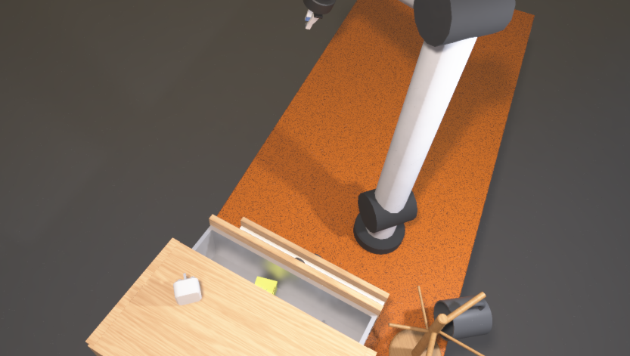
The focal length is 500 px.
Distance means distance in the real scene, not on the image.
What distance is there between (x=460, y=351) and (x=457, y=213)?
81.3 centimetres

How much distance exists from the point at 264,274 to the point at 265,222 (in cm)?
30.7

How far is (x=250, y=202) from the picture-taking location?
1361 millimetres

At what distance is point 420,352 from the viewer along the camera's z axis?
109.9 centimetres

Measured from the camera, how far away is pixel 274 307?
0.874m

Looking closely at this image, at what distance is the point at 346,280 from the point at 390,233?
219mm

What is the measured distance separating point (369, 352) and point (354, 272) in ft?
1.398

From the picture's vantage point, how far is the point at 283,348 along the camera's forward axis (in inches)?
32.84

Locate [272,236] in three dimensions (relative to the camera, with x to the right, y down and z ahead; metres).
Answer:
(-0.096, 0.132, 1.142)

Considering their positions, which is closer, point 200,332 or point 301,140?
point 200,332

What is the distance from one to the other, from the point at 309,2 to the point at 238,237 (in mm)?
655

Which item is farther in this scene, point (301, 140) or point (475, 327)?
point (301, 140)

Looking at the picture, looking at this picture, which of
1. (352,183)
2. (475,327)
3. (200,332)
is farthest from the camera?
(352,183)

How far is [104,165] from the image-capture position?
2.329 m

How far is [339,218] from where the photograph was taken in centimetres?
135.3

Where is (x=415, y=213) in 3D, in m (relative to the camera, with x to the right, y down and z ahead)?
(0.241, 0.085, 1.209)

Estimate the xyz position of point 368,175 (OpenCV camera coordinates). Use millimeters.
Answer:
(153, -6, 1443)

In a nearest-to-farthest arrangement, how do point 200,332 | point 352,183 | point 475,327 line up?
point 200,332 → point 475,327 → point 352,183

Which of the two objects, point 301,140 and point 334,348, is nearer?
point 334,348

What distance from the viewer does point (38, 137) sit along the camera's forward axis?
2.398 meters

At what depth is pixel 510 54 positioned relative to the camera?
5.933 ft

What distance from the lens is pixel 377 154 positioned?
4.894 feet

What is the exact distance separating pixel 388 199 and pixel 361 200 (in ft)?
0.333
